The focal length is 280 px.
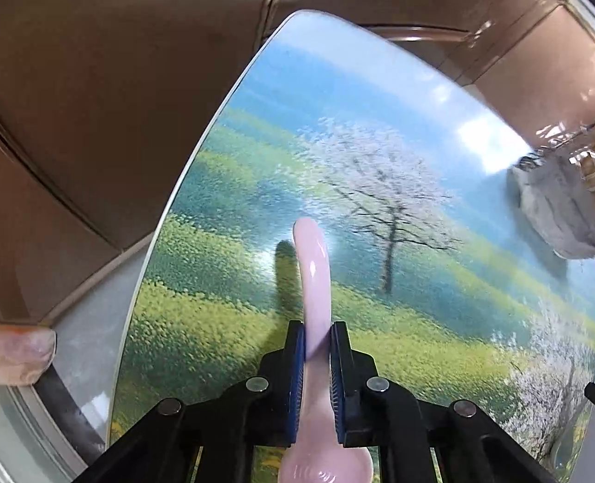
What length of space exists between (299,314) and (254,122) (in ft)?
0.380

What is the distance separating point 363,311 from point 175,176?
34.6 centimetres

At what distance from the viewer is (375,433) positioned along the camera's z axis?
0.199 ft

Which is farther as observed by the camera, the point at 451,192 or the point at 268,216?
the point at 451,192

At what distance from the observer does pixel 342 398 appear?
0.238ft

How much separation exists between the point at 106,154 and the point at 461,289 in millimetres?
346

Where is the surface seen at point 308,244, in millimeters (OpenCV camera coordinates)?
(5, 1, 136)

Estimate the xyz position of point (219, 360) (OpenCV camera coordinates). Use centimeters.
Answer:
(-3.8, 5.6, 12.4)

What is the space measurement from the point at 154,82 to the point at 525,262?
0.383 meters

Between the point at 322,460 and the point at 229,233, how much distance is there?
119 millimetres

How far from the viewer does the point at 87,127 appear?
0.624 ft

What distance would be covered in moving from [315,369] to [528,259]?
9.22 inches

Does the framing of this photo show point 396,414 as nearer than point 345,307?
Yes

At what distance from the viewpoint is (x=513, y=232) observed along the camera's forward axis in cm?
20.8

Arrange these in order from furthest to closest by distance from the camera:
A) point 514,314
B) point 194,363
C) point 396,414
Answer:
point 514,314, point 194,363, point 396,414

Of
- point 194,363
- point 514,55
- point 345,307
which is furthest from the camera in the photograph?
point 514,55

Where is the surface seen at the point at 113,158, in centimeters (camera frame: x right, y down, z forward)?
(-20.2, -9.3, 25.5)

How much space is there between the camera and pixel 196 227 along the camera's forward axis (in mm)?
138

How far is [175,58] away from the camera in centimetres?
19.8

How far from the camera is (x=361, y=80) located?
0.202 m

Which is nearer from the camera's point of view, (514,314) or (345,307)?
(345,307)

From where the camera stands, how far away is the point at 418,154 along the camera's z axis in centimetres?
19.5

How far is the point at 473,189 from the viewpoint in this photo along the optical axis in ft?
0.671
